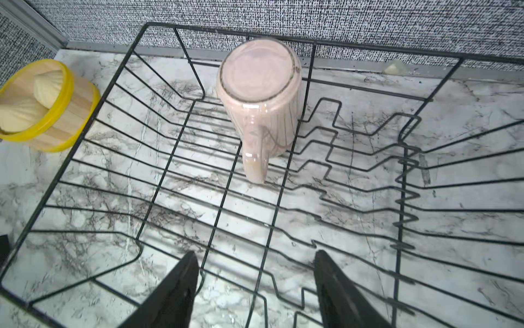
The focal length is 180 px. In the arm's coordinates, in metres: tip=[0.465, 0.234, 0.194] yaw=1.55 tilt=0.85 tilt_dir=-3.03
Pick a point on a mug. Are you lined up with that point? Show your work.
Mug: at (259, 76)
Where the gripper would land if lowered vertically: (273, 248)
Gap right in the image ≈ -0.002 m
Gap up in the image ≈ 0.142 m
Image right, in the arm's axes = (cos(yaw), sin(yaw)) = (cos(1.55), sin(1.55)) = (0.021, 1.000)
Image up, in the arm's axes = (-sin(yaw), cos(yaw)) = (-1.000, 0.021)
Move = gap right × image right + gap up × image up = -0.002 × (0.021, 1.000) + 0.142 × (-1.000, 0.021) = (-0.142, 0.001) m
Target = tip + move = (0.465, 0.234) + (-0.142, 0.001) = (0.323, 0.235) m
Length of the move = √((-0.142)² + 0.001²) = 0.142 m
Lined up (within 0.02 m)? 0.142 ≥ 0.02, so no
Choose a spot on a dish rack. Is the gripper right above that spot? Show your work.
Dish rack: at (197, 142)
Where the gripper would land if lowered vertically: (273, 248)
Gap right in the image ≈ -0.132 m
Gap up in the image ≈ 0.158 m
Image right, in the arm's axes = (cos(yaw), sin(yaw)) = (cos(1.55), sin(1.55)) = (0.021, 1.000)
Image up, in the arm's axes = (-sin(yaw), cos(yaw)) = (-1.000, 0.021)
Move = gap right × image right + gap up × image up = -0.132 × (0.021, 1.000) + 0.158 × (-1.000, 0.021) = (-0.161, -0.129) m
Target = tip + move = (0.465, 0.234) + (-0.161, -0.129) = (0.304, 0.105) m
Length of the move = √((-0.161)² + (-0.129)²) = 0.206 m
Lined up (within 0.02 m)? 0.206 ≥ 0.02, so no
